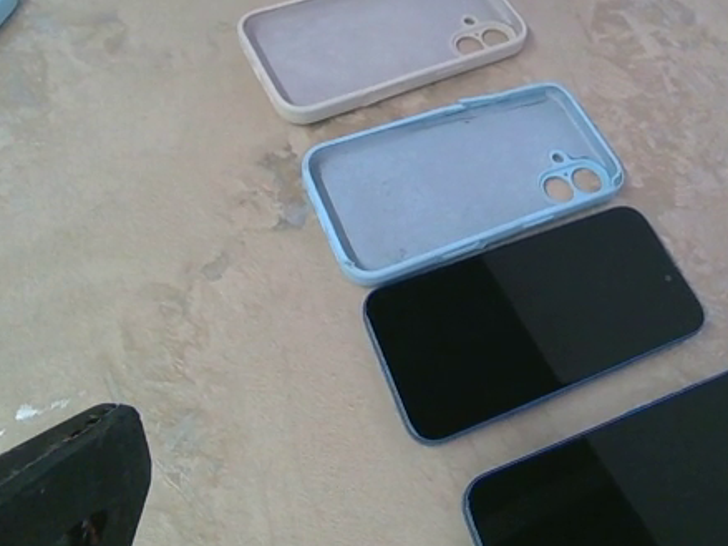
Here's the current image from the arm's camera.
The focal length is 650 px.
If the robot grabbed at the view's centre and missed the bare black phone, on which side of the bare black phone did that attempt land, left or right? Left
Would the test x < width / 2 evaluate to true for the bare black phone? No
